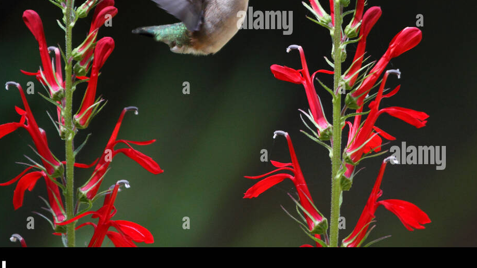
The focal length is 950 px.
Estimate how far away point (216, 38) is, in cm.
43.7
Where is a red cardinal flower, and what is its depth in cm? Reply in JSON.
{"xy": [371, 131], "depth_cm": 40.7}
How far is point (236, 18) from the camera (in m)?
0.43
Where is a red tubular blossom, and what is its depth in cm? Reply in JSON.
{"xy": [299, 184], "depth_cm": 41.5}
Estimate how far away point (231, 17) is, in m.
0.43
